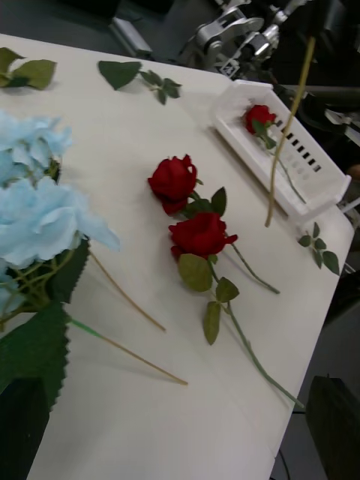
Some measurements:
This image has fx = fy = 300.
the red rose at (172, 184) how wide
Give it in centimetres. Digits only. 7.7
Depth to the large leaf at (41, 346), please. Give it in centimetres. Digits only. 16.8
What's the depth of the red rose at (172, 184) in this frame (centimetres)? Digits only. 44.2
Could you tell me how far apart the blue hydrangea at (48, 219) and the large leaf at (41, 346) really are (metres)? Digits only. 0.077
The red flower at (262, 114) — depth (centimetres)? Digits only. 82.2
